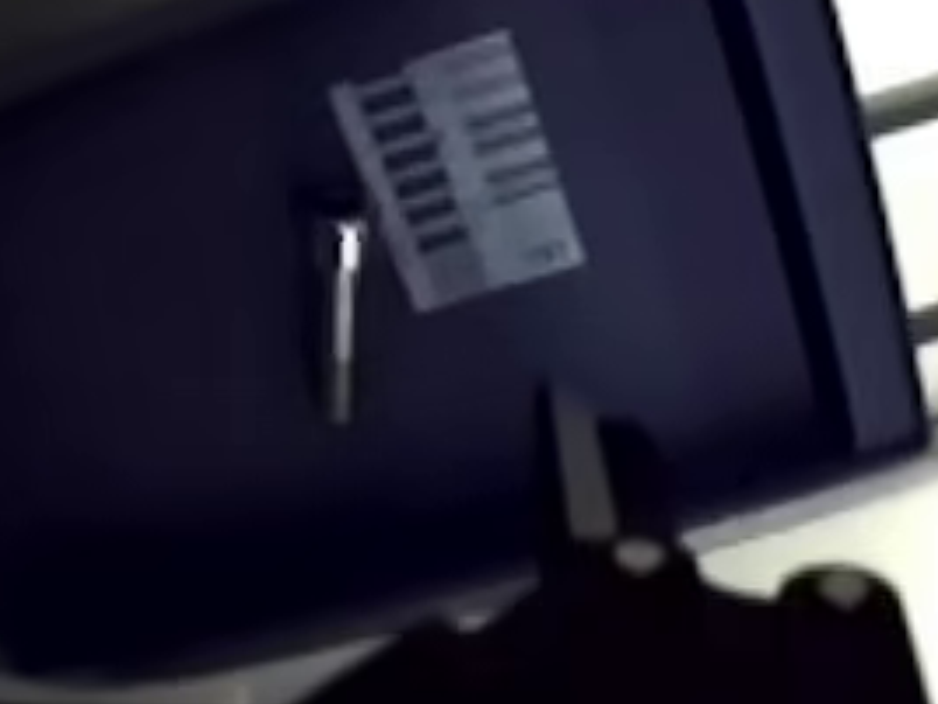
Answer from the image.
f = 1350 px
### What's the minimum gripper opening that fits around the white label, in inches?
The white label is approximately 1.4 in in width.

